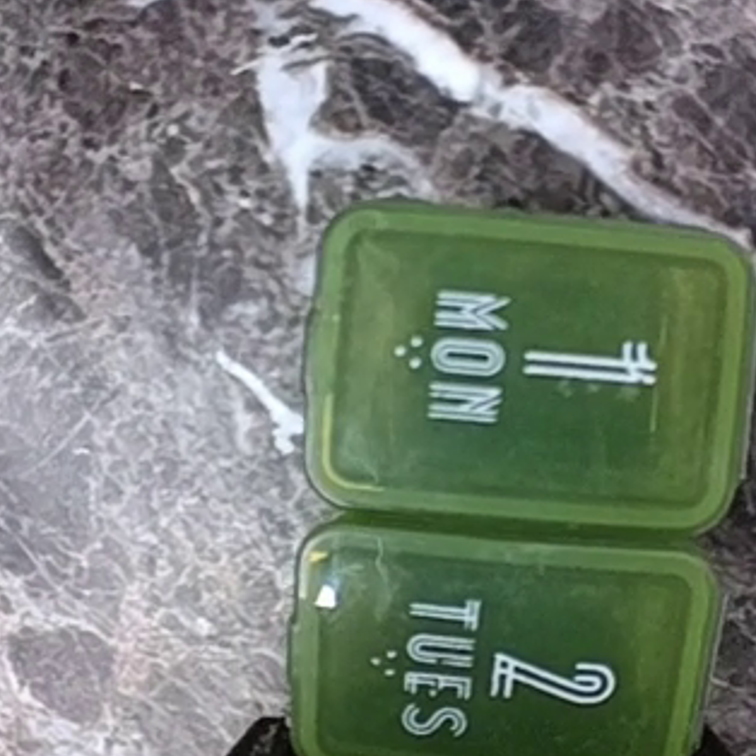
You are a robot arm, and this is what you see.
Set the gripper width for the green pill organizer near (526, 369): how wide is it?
about 2.7 cm

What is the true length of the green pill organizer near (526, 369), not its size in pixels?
about 4.1 cm

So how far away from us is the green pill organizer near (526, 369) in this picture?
about 7.2 cm

